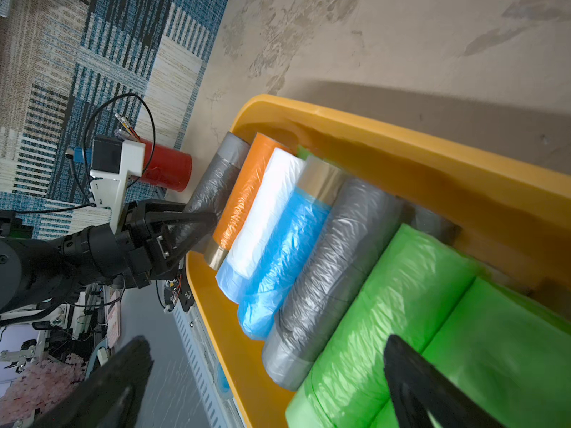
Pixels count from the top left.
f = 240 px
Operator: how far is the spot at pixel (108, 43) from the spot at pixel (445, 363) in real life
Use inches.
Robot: 30.2 in
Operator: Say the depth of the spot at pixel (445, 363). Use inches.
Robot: 4.6 in
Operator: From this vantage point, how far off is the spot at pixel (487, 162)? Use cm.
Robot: 12.7 cm
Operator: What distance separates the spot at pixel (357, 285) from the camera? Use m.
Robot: 0.160 m
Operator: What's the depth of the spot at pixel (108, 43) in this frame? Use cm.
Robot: 52.1 cm
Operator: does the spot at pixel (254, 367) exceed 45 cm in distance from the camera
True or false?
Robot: False
